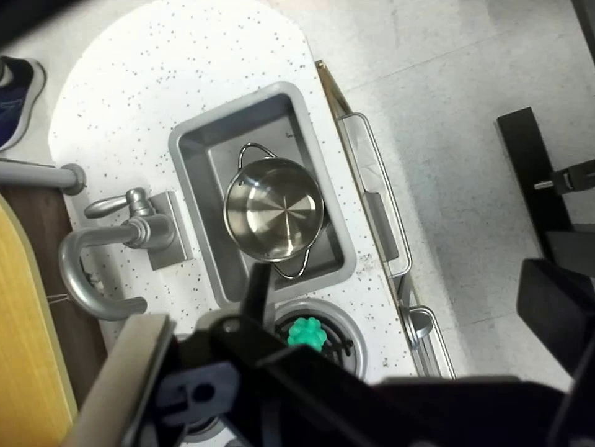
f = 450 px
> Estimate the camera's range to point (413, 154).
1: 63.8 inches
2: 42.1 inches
2
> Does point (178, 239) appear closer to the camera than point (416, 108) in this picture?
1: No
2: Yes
2
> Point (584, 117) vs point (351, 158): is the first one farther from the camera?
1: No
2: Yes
2
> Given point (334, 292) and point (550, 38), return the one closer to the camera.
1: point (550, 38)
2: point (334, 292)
2
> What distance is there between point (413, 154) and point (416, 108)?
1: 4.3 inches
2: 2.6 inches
1
